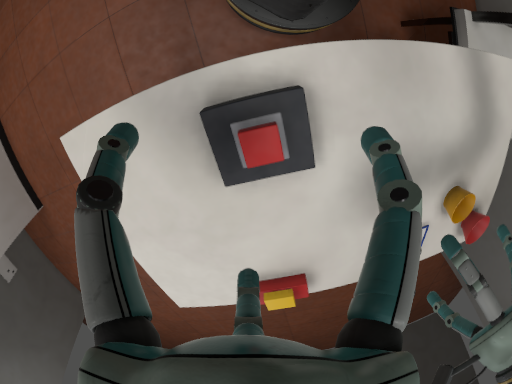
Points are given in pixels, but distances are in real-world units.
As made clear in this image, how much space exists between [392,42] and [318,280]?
560mm

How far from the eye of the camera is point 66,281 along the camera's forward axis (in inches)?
75.68

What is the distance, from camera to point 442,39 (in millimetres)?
724

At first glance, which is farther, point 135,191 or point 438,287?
point 438,287

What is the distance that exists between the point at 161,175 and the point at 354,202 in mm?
365

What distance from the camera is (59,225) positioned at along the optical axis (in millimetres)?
1431

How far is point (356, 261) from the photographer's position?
0.51 m

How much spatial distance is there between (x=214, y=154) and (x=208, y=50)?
0.81 metres

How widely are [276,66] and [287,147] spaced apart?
0.386 ft

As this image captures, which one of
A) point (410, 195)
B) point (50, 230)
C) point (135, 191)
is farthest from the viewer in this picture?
point (50, 230)

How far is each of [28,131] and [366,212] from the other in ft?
6.58

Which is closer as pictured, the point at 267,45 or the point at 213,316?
the point at 267,45

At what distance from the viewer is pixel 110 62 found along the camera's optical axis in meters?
0.82

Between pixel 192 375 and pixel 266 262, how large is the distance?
0.49 metres

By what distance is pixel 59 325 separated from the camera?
1551mm

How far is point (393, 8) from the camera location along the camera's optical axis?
0.68 metres

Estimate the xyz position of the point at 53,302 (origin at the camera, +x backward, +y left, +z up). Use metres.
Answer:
(-1.607, 2.408, -1.314)

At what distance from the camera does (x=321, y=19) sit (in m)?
0.58

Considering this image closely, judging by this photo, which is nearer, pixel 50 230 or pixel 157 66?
pixel 157 66

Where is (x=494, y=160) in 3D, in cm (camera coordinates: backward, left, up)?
(-34.5, -64.9, 8.6)

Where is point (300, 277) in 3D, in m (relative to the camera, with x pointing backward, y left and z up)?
(-0.513, -0.110, -0.212)

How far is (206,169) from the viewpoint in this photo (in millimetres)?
361

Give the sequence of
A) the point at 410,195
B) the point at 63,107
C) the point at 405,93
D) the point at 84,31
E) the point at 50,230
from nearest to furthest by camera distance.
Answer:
the point at 410,195 < the point at 405,93 < the point at 84,31 < the point at 63,107 < the point at 50,230
